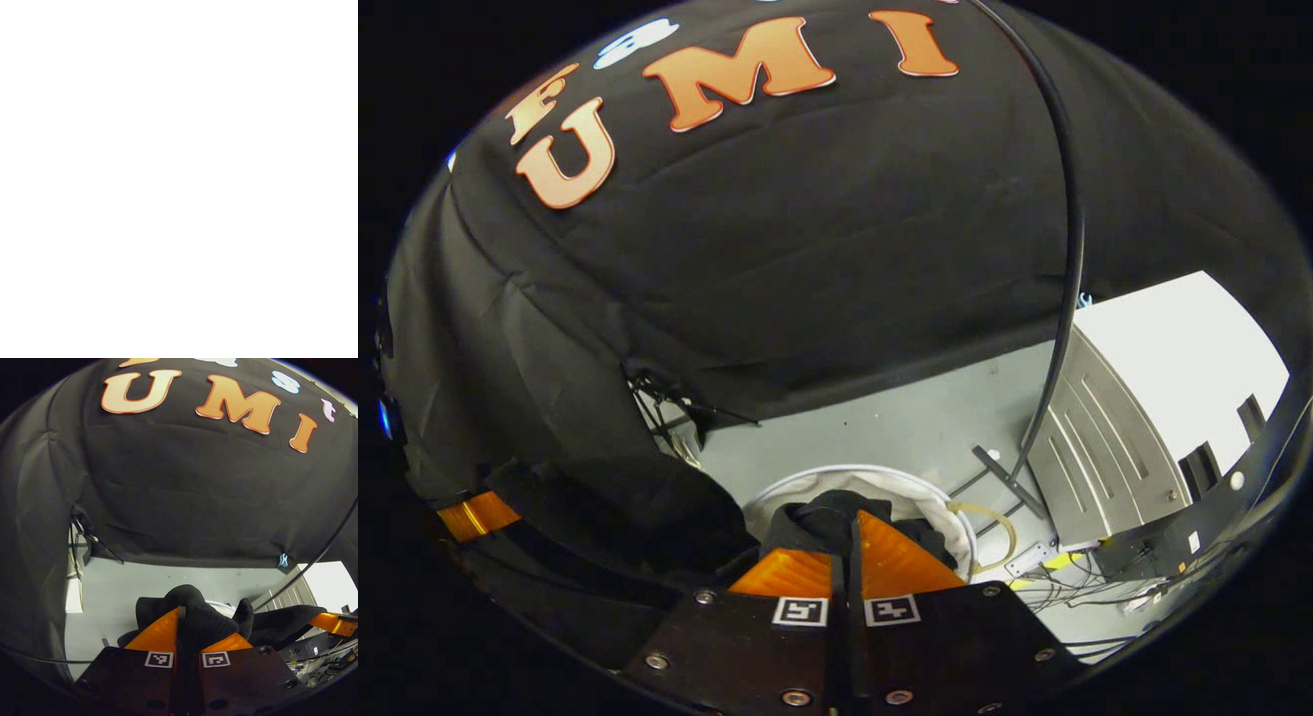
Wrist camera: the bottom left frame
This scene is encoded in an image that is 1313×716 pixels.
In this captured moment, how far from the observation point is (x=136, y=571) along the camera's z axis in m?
1.108

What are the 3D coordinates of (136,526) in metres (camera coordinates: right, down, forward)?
(-0.264, -0.071, 0.947)

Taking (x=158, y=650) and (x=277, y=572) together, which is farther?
(x=277, y=572)

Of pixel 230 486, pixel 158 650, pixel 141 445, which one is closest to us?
pixel 158 650

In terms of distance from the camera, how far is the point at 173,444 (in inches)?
23.41

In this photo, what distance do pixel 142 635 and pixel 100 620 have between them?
970 millimetres

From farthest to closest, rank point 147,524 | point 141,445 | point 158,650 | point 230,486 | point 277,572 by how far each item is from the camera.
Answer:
point 277,572 → point 147,524 → point 230,486 → point 141,445 → point 158,650

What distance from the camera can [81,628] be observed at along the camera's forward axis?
69.3 centimetres

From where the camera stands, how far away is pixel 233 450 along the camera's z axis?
1.990 feet

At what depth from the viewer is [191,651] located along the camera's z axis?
7.4 centimetres

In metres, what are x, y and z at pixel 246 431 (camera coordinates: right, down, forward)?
(0.302, -0.552, 0.527)

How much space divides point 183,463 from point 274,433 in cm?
49.0

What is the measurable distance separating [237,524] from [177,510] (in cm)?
37.6

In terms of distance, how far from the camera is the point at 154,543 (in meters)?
1.061

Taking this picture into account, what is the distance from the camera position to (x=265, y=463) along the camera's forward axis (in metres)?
0.618

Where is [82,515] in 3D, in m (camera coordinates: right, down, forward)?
(-0.589, -0.146, 0.837)

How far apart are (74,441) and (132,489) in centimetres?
44.8

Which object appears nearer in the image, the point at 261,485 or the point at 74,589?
the point at 261,485

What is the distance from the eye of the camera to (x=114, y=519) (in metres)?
0.895

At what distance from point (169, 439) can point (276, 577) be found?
135.5 cm

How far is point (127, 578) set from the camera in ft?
3.444

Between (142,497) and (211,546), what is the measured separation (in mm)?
595

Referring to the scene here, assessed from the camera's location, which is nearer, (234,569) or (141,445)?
(141,445)
